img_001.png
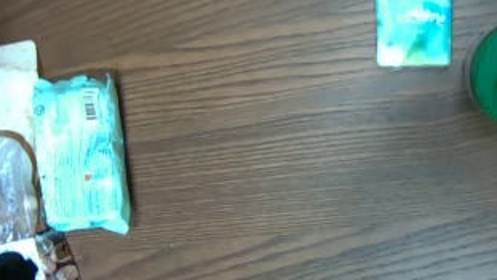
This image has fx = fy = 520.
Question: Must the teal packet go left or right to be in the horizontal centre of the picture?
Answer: right

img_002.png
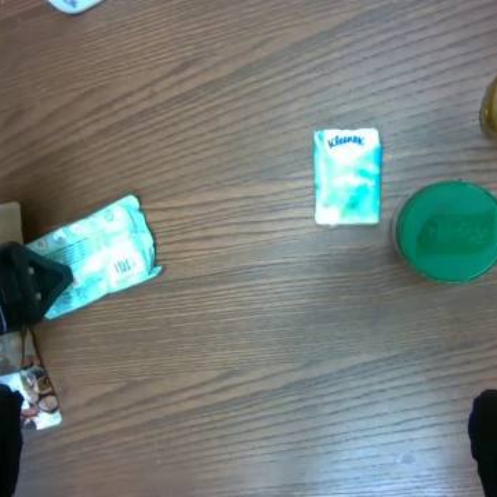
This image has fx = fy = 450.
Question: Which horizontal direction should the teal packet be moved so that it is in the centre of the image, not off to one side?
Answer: right

